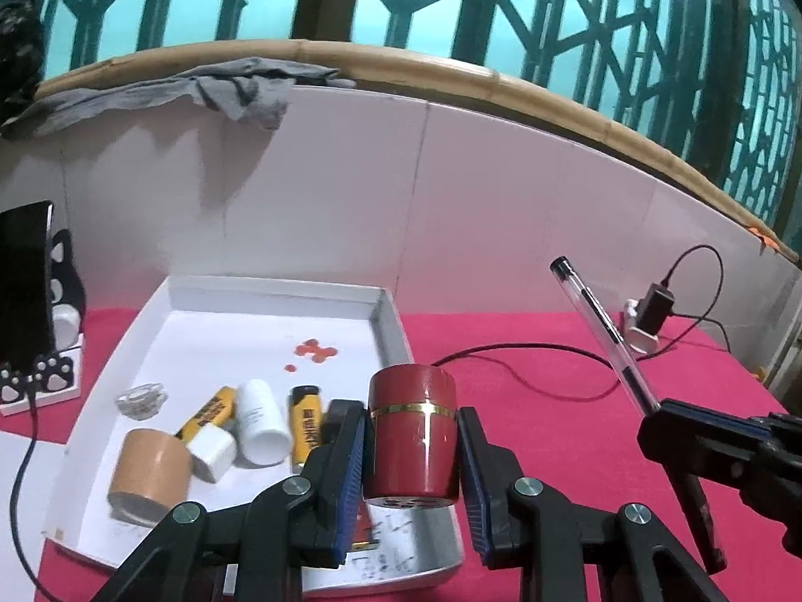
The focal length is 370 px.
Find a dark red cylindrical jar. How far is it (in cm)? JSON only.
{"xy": [412, 472], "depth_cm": 9.5}
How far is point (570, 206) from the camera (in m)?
0.439
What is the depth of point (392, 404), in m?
0.106
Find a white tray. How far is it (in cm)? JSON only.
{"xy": [203, 334], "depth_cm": 33.9}
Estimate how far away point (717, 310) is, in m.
0.759
